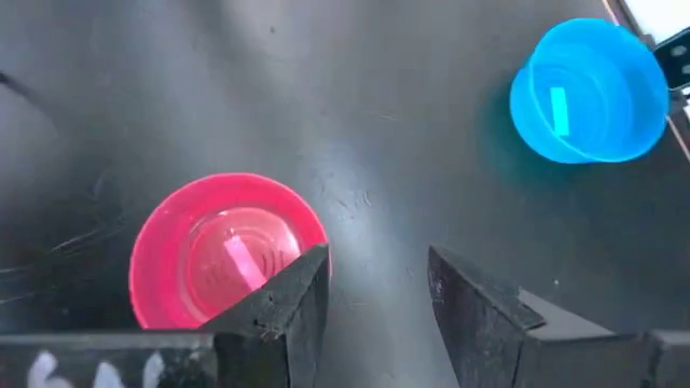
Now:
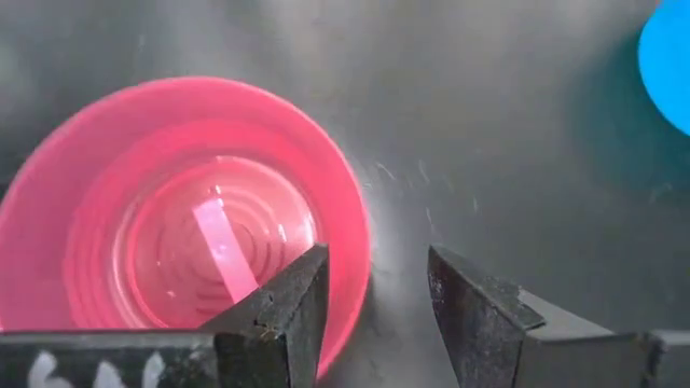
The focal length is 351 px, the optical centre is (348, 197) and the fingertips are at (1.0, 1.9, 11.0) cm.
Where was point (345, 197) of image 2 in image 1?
[314, 228]
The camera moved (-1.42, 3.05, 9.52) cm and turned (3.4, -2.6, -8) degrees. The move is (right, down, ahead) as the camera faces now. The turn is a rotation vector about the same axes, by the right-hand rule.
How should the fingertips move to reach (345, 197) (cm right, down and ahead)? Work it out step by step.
Match in image 1: (314, 228)
Lens distortion: small
With the camera's turn undone = (314, 228) rotated by (-3.4, 2.6, 8) degrees = (324, 245)
Parallax in y = 245 − 197 = 48 px
Pixels from centre = 245 − 197 = 48 px
Depth = (focal length × move down − pixels from centre × move ahead) ÷ parallax = (351 × 3.05 − 48 × 9.52) ÷ 48 = (1070.55 − 456.96) ÷ 48 = 613.59 ÷ 48 = 12.8 cm
Right of the camera = (x − centre x) × depth ÷ focal length = (345 − 348) × 12.8 ÷ 351 = -0.1 cm
Down from the camera = (y − centre y) × depth ÷ focal length = (197 − 197) × 12.8 ÷ 351 = 0.0 cm
From the fingertips = (right, down, depth) − fingertips = (-0.1, 0.0, 12.8) − (1.0, 1.9, 11.0) = (-1.1, -1.9, 1.8) cm
Would closing now pinch that exact spot? no
